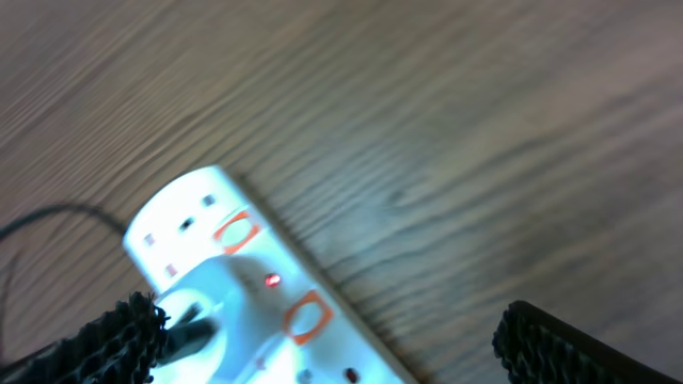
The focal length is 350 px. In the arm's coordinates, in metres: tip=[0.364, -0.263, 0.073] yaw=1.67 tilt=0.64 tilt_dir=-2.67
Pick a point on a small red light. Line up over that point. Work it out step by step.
Small red light: at (273, 278)
Where the gripper would land: (381, 285)
Offset right in the picture ~ -0.048 m
Offset up in the picture ~ 0.004 m
Picture right, in the arm's axes = (cos(yaw), sin(yaw)) = (cos(1.67), sin(1.67)) = (-0.099, 0.995)
Picture up, in the arm's axes = (-sin(yaw), cos(yaw)) = (-0.995, -0.099)
Move = offset right * picture right + offset up * picture up = -0.048 * (-0.099, 0.995) + 0.004 * (-0.995, -0.099) = (0.001, -0.048) m
Goal = tip + move = (0.364, -0.263) + (0.001, -0.048) = (0.365, -0.311) m
Length of the move = sqrt(0.001**2 + (-0.048)**2) = 0.048 m
Lined up to begin with (within 0.02 m)? 0.048 >= 0.02, so no
